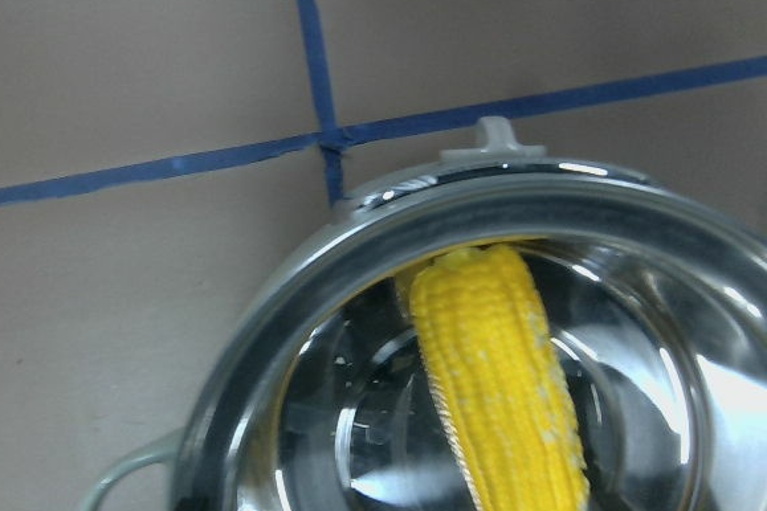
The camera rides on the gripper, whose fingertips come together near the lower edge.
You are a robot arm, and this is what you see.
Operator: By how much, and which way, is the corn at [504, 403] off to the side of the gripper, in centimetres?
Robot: 5 to the right
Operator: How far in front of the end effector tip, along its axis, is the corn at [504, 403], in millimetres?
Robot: 78
